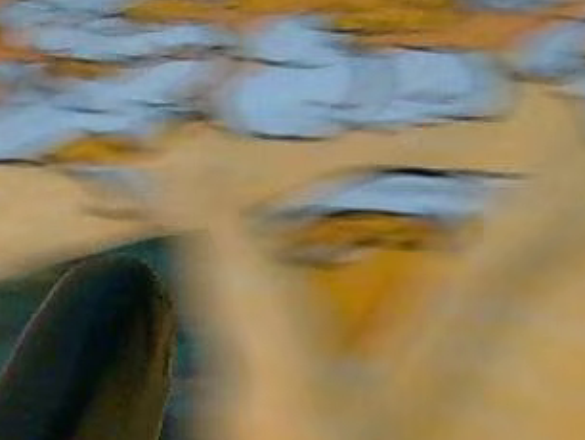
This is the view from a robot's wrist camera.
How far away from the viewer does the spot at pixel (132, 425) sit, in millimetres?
85 mm.
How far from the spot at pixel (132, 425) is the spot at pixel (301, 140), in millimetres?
373 mm.
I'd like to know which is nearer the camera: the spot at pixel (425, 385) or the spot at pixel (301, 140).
The spot at pixel (425, 385).
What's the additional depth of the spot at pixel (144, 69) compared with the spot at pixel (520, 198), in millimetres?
267 mm.
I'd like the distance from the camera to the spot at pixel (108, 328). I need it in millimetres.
83 mm.
